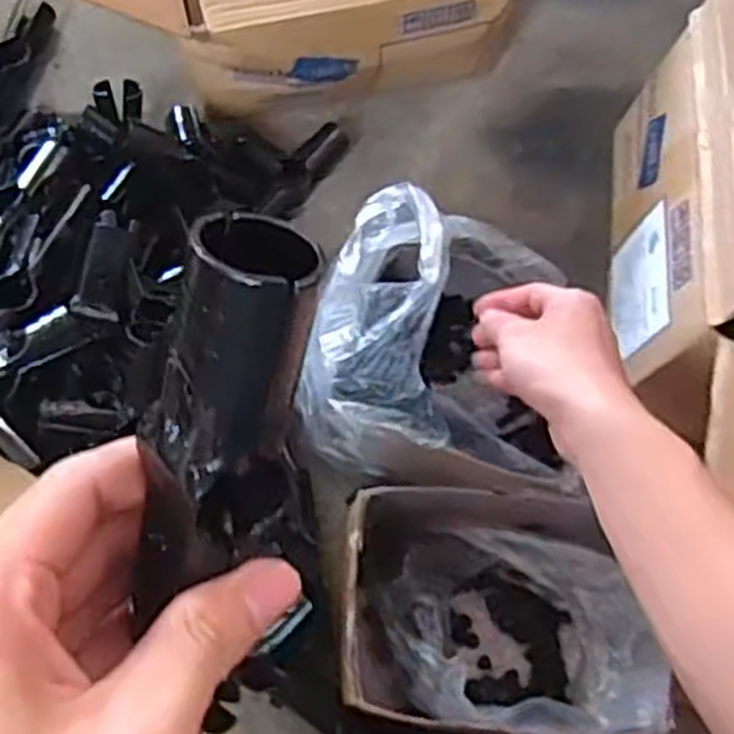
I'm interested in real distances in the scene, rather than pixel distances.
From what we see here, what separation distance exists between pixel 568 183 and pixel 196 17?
14.68 inches

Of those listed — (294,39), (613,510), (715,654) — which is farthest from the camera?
(294,39)

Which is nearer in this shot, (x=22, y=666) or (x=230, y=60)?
(x=22, y=666)

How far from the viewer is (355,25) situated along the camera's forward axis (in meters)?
0.764

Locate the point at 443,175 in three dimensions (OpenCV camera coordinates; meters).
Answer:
(0.070, -0.182, 0.872)

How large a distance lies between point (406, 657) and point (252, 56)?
0.480m

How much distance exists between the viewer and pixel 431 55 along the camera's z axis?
80.2cm

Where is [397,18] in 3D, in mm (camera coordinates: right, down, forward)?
(25, -297, 770)

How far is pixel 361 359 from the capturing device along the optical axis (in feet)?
2.123

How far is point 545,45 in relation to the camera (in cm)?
93.4

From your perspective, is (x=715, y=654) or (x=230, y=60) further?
(x=230, y=60)

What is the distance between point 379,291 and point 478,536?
0.632 feet

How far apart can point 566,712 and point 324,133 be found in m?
0.493

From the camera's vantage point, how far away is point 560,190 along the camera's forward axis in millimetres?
872

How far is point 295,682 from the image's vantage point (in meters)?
0.668

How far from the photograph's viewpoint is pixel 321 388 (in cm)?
65.7

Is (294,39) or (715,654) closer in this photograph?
(715,654)

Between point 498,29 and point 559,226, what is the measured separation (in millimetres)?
190

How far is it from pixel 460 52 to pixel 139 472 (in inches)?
26.30

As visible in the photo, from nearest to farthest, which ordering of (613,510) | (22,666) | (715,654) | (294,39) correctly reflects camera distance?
(22,666) < (715,654) < (613,510) < (294,39)

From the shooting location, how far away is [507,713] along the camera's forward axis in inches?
25.12

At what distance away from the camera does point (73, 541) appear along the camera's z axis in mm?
228

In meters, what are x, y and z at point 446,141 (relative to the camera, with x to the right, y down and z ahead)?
(0.073, -0.214, 0.869)
